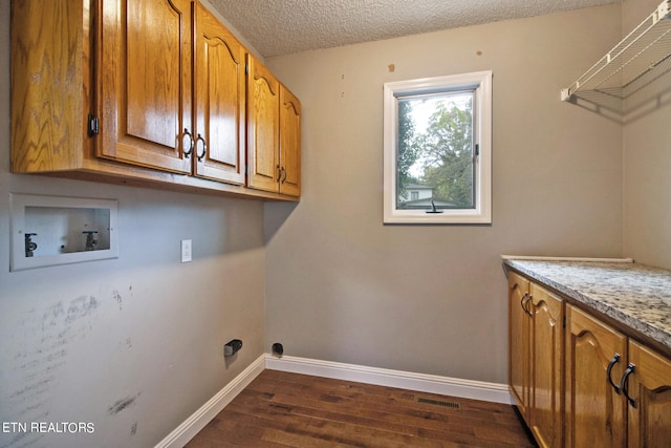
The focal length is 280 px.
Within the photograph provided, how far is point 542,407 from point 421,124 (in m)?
1.80

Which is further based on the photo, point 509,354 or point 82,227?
point 509,354

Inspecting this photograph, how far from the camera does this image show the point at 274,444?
1.50 meters

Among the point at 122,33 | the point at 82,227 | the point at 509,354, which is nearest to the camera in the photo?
the point at 122,33

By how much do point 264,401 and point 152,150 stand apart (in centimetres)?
169

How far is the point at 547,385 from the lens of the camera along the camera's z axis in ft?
4.13

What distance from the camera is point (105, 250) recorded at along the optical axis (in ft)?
3.73

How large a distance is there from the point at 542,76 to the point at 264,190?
1.91 meters

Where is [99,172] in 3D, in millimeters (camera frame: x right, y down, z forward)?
(-714, -155, 844)

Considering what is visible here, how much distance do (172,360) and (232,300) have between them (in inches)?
20.5

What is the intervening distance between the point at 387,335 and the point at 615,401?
1.34m

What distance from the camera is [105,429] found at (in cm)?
113

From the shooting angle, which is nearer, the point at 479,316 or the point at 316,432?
the point at 316,432

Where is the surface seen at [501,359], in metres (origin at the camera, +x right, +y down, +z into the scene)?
(1.11, 0.90, 1.87)

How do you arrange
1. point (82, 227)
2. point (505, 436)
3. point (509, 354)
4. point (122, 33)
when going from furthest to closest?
1. point (509, 354)
2. point (505, 436)
3. point (82, 227)
4. point (122, 33)

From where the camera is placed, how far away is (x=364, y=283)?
2098mm

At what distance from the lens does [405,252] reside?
6.63ft

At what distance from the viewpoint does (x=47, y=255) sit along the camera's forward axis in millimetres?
961

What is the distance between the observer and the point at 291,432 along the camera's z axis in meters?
1.58

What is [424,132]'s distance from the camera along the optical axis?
2.06 m

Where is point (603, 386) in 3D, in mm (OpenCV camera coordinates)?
(845, 512, 881)

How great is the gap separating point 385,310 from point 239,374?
44.7 inches

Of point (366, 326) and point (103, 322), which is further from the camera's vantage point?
point (366, 326)
